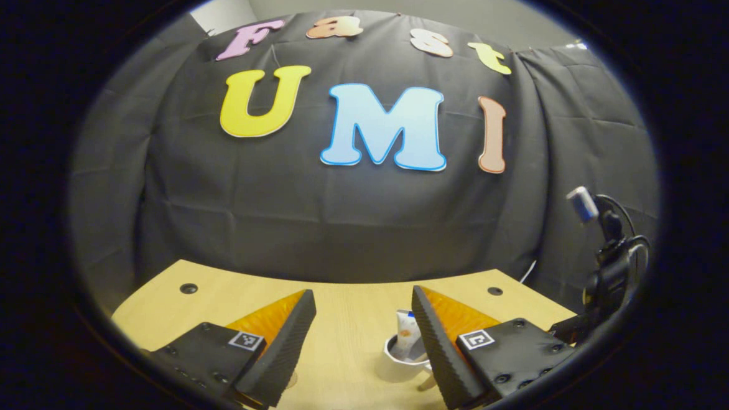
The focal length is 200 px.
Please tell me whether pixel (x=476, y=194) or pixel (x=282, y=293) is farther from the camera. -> Pixel (x=476, y=194).
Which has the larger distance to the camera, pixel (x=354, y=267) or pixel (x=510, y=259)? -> Pixel (x=510, y=259).
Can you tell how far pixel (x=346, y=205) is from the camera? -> About 65.6 centimeters.
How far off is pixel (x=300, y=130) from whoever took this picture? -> About 62.2 centimeters.
